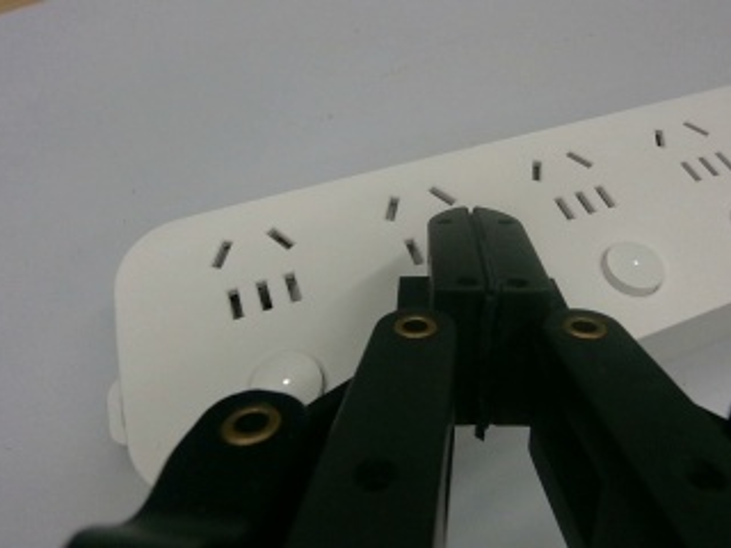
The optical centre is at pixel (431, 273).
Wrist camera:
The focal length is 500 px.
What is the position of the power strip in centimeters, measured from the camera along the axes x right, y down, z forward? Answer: (7.3, -1.6, 13.3)
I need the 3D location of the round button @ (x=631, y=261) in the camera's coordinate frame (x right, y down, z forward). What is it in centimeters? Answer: (4.9, -0.3, 12.1)
